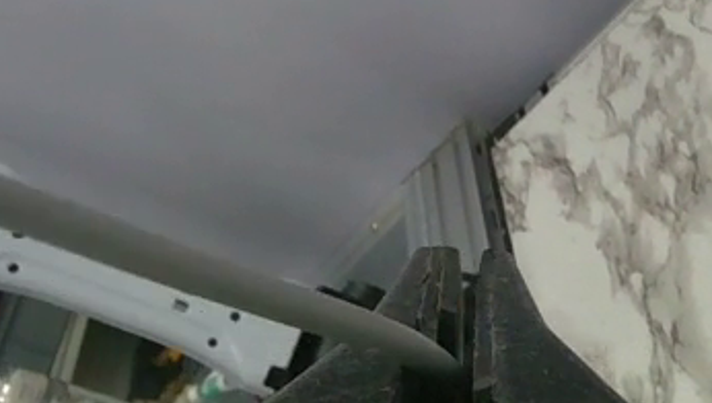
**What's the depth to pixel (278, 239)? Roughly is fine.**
~89 centimeters

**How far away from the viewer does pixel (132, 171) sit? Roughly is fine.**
~83 centimeters

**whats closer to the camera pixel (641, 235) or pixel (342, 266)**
pixel (641, 235)

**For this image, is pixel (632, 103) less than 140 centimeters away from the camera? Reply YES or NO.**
YES

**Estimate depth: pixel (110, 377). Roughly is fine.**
~323 centimeters

